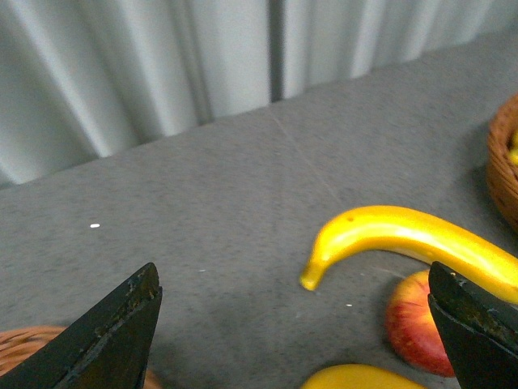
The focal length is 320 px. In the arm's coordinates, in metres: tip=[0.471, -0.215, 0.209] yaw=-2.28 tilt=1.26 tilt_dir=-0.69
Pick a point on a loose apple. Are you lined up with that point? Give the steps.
Loose apple: at (418, 323)
Where the gripper would land if it went straight down: below the image
Offset right in the image ≈ 0.092 m
Offset up in the image ≈ 0.031 m
Image right, in the arm's axes = (cos(yaw), sin(yaw)) = (cos(-2.28), sin(-2.28)) = (-0.651, -0.759)
Image up, in the arm's axes = (-sin(yaw), cos(yaw)) = (0.759, -0.651)
Move = offset right * image right + offset up * image up = 0.092 * (-0.651, -0.759) + 0.031 * (0.759, -0.651) = (-0.036, -0.090) m
New position = tip + move = (0.471, -0.215) + (-0.036, -0.090) = (0.435, -0.305) m
Length of the move = sqrt((-0.036)^2 + (-0.090)^2) = 0.097 m
Lined up (within 0.02 m)? 0.097 >= 0.02, so no
